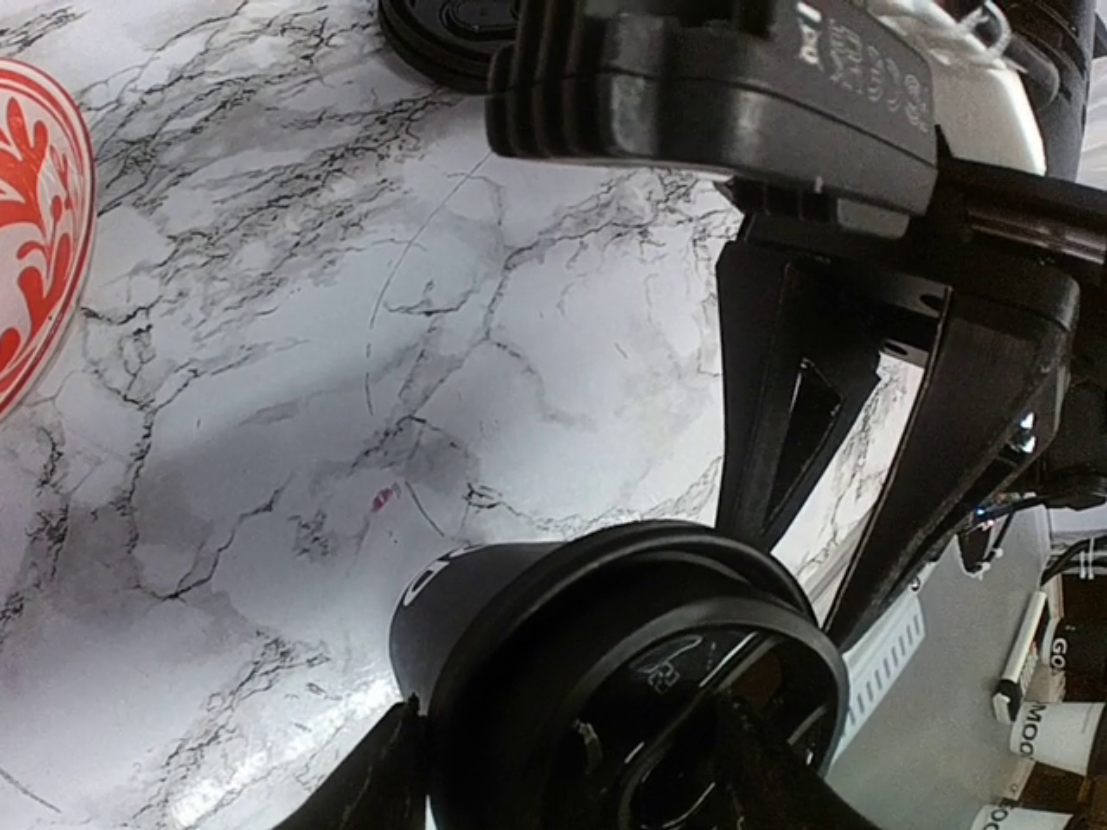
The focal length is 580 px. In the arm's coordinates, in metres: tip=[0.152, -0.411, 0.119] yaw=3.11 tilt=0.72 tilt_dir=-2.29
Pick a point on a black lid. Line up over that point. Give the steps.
Black lid: pixel (447, 38)
Going straight down, the gripper lands at: (570, 730)
Error right in the picture ≈ -0.004 m
Error up in the picture ≈ 0.210 m
Picture right, in the arm's axes = (cos(yaw), sin(yaw)) = (cos(3.11), sin(3.11)) = (-1.000, 0.032)
Picture up, in the arm's axes = (-sin(yaw), cos(yaw)) = (-0.032, -1.000)
Move = error right * picture right + error up * picture up = -0.004 * (-1.000, 0.032) + 0.210 * (-0.032, -1.000) = (-0.003, -0.210) m
New position = tip + move = (0.152, -0.411) + (-0.003, -0.210) = (0.149, -0.621) m
Length of the move = sqrt((-0.003)^2 + (-0.210)^2) = 0.210 m
Lined up before the move (within 0.02 m)? 0.210 >= 0.02, so no
